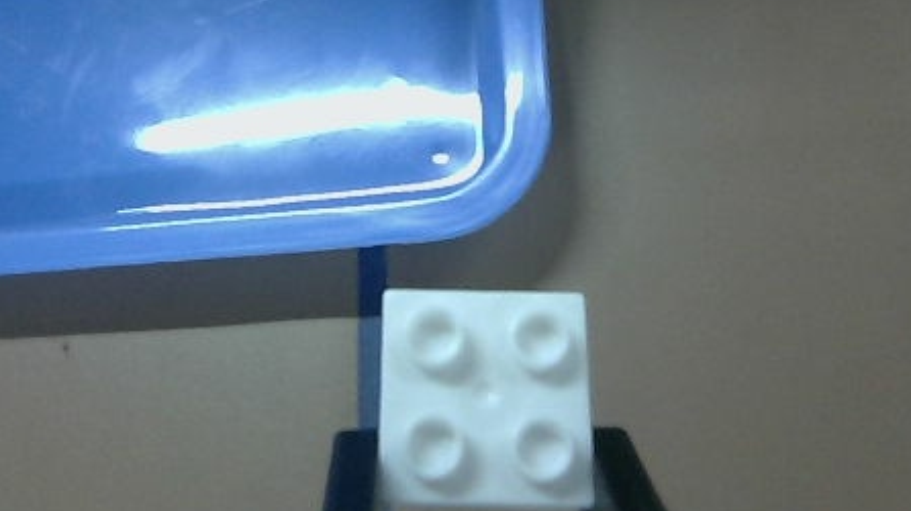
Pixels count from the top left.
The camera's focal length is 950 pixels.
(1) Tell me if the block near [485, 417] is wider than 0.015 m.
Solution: Yes
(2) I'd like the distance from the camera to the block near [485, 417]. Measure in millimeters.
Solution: 141 mm
